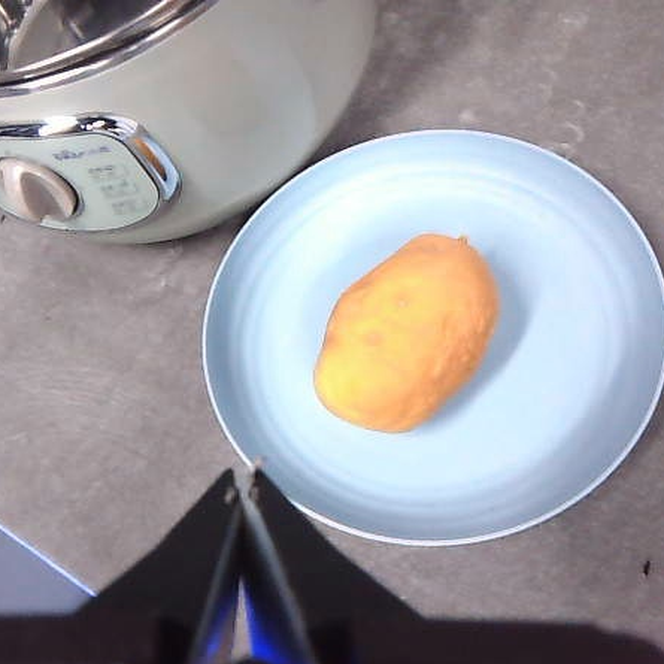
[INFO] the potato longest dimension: 0.09 metres
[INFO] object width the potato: 0.06 metres
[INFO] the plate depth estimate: 0.29 metres
